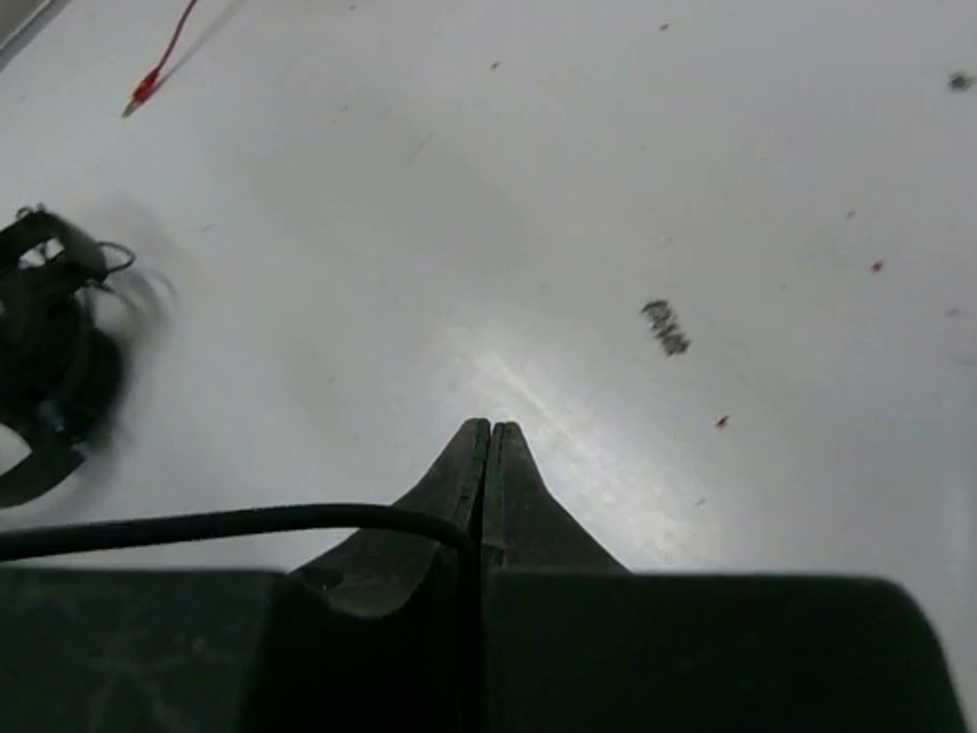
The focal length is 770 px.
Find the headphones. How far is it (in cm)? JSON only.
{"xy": [10, 335], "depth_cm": 37.5}
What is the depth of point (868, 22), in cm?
35.8
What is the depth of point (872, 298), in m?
0.310
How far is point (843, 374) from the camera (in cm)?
30.2
